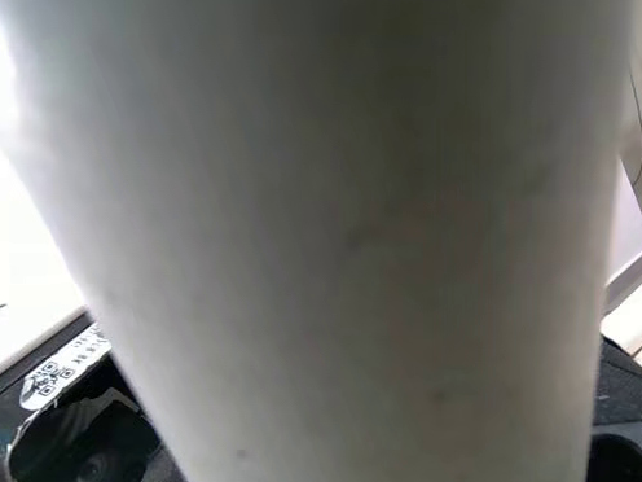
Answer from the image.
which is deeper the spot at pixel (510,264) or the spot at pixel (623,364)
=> The spot at pixel (623,364) is further.
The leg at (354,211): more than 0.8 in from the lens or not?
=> yep
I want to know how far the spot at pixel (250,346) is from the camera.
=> Depth: 2.0 in.
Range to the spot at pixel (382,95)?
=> Estimated at 1.7 in.
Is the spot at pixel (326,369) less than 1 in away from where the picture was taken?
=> nope
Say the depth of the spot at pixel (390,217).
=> Looks like 1.8 in.
